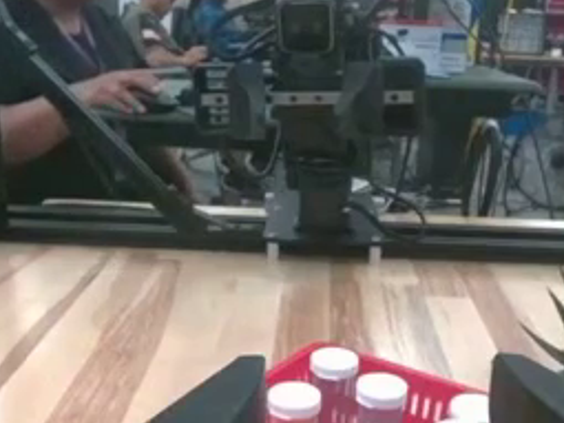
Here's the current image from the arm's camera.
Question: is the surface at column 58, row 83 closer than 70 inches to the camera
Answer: yep

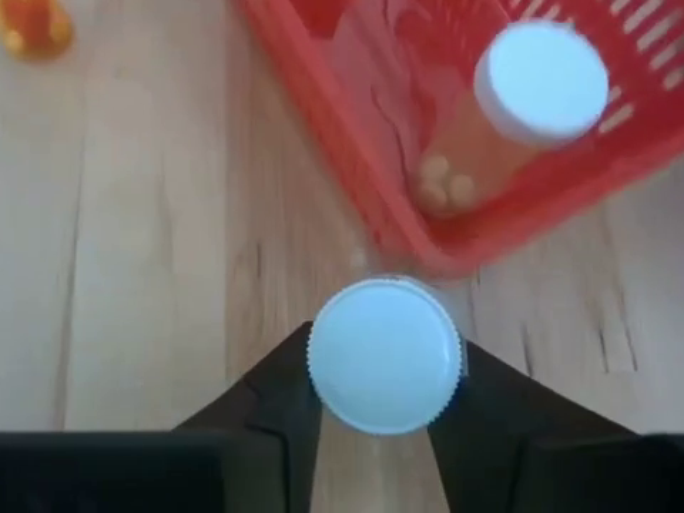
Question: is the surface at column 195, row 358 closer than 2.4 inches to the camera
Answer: nope

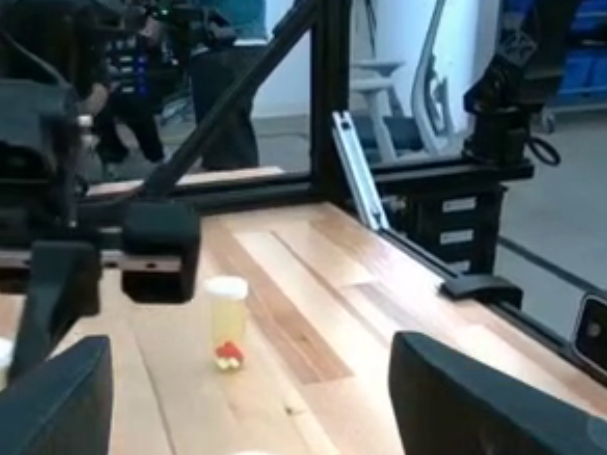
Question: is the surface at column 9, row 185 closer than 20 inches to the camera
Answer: yep

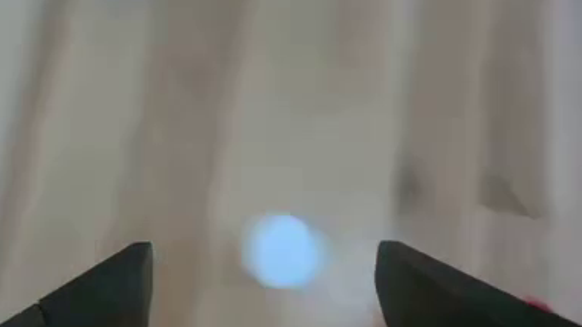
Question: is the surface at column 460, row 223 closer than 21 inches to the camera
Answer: yep

